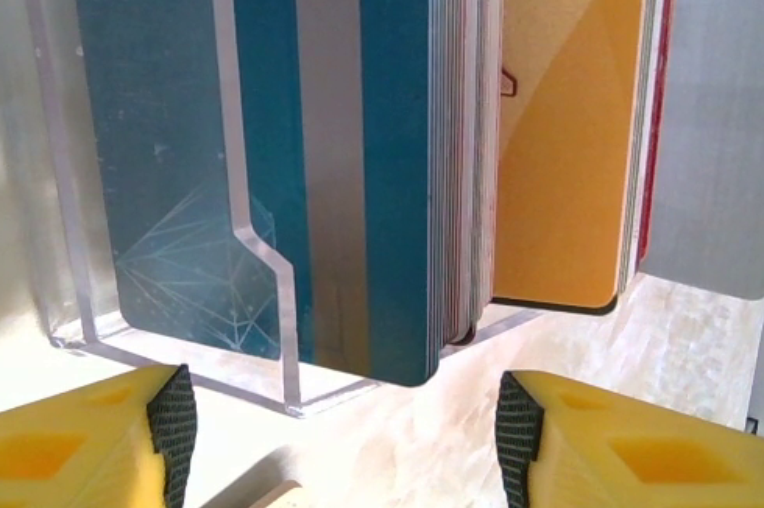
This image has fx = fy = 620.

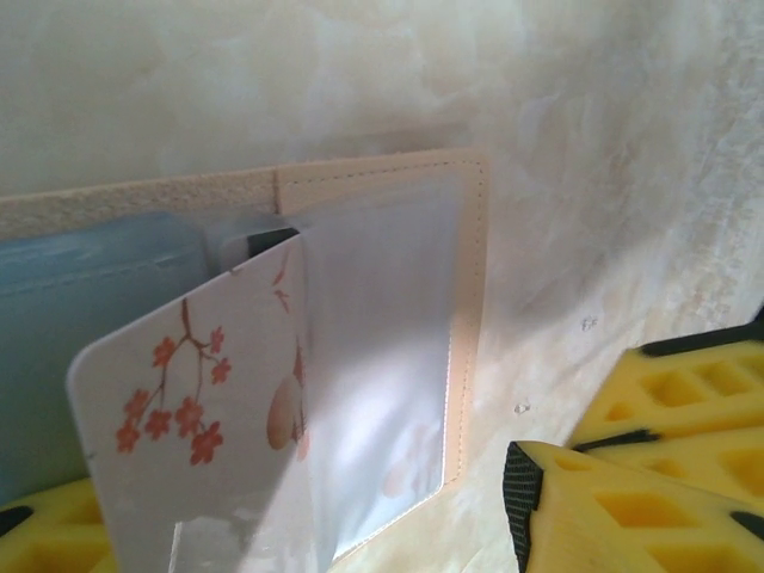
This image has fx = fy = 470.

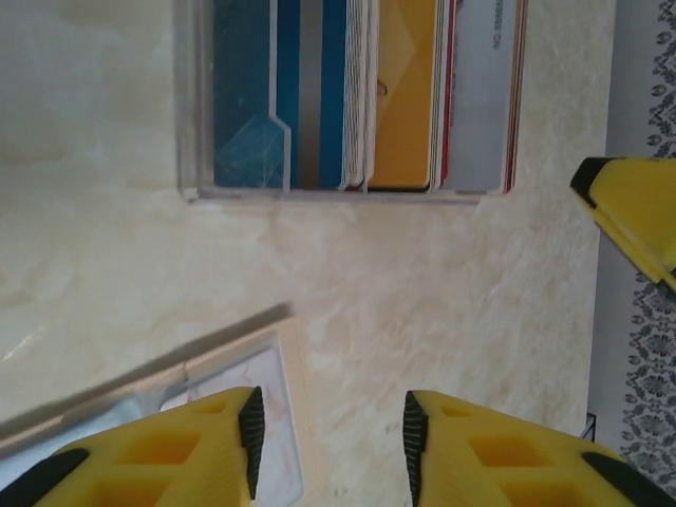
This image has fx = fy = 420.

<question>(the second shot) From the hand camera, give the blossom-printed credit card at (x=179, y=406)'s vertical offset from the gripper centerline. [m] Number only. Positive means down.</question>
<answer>-0.026</answer>
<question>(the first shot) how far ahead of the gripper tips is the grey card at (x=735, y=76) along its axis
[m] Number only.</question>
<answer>0.035</answer>
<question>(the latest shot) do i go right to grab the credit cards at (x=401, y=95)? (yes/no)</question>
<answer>yes</answer>
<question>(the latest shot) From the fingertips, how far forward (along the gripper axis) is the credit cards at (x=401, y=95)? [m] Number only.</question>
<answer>0.099</answer>
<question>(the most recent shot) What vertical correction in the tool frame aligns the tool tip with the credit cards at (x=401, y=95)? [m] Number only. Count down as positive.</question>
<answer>-0.058</answer>
